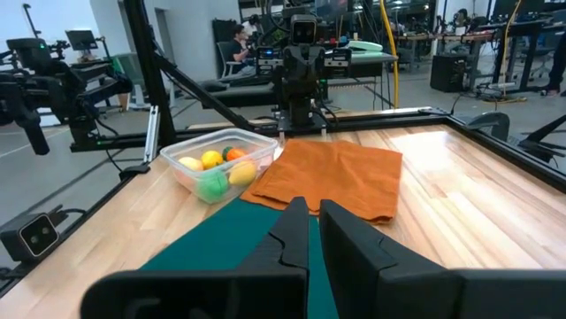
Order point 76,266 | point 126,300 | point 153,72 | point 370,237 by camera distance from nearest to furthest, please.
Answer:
point 126,300, point 370,237, point 76,266, point 153,72

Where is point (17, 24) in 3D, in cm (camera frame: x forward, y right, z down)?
(384.1, -353.4, -184.2)

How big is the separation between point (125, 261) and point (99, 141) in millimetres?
569

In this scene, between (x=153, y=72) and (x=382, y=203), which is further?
(x=153, y=72)

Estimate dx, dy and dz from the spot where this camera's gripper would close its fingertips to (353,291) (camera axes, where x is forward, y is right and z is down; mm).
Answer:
(-39, 7, 13)

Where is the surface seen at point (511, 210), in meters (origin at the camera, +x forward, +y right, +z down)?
(0.387, 0.314, 0.066)

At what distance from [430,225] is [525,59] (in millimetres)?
4640

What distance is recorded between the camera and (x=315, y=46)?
549 millimetres

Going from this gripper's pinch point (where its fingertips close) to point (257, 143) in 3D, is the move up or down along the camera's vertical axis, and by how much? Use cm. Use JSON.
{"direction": "up", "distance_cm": 5.3}

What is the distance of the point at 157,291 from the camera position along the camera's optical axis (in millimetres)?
36

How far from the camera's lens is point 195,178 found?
1.412 feet

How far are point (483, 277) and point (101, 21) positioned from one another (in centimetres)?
553.9

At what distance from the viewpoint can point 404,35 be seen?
4774 mm

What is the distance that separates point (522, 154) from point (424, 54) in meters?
5.373

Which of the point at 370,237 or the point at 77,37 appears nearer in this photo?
the point at 370,237

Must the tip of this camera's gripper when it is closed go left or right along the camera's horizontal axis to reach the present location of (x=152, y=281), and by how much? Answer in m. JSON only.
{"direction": "left", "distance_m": 0.026}

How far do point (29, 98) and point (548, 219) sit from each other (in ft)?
3.052

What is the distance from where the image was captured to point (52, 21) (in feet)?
13.273

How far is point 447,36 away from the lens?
4179 millimetres

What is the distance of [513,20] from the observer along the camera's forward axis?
11.577ft

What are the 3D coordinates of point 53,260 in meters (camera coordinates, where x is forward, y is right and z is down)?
(0.374, -0.298, 0.130)

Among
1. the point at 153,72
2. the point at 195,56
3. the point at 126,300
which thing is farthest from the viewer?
the point at 195,56

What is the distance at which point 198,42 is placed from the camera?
16.461 ft

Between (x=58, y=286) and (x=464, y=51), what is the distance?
5.081 metres

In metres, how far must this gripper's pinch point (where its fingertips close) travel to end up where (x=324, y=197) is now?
0.343

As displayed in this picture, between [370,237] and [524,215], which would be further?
[524,215]

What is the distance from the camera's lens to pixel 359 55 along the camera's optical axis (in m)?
0.984
